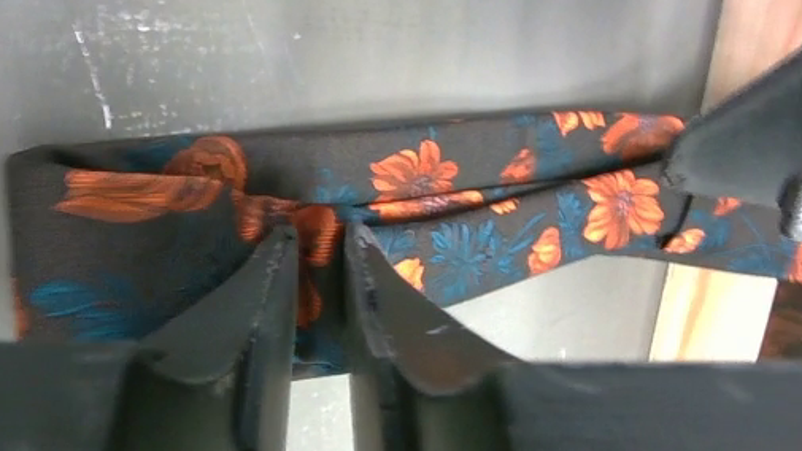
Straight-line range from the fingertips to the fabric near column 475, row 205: 8.3 cm.
